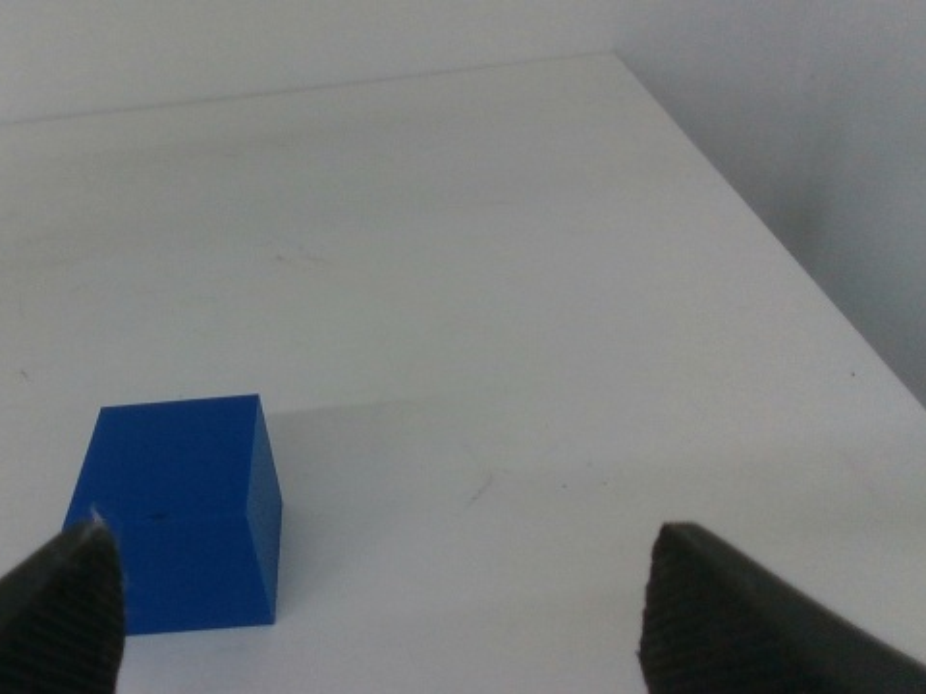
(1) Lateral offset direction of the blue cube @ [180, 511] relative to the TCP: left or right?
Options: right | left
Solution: left
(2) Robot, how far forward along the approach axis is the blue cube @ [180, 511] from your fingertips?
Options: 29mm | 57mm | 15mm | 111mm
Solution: 111mm
